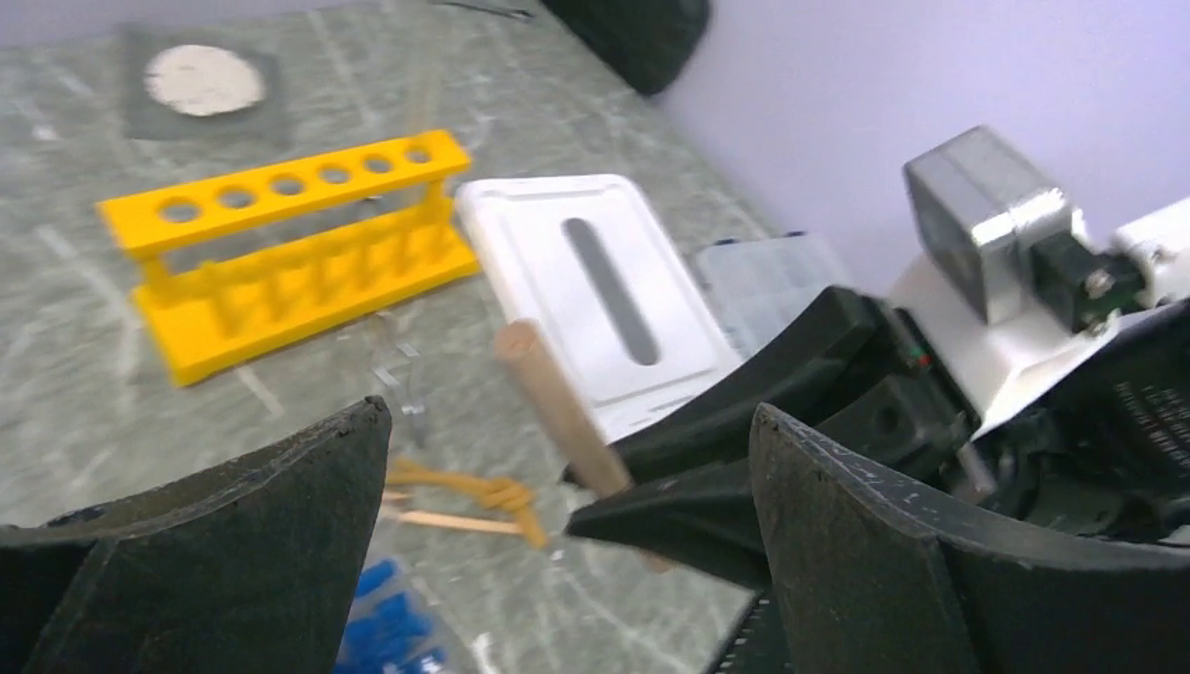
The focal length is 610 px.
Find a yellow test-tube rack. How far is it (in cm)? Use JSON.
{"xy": [233, 309], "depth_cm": 40.9}
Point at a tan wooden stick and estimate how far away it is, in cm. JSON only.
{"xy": [522, 351], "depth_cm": 16.1}
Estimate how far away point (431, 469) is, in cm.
43.2
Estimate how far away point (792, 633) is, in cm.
11.6
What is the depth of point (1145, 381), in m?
0.184
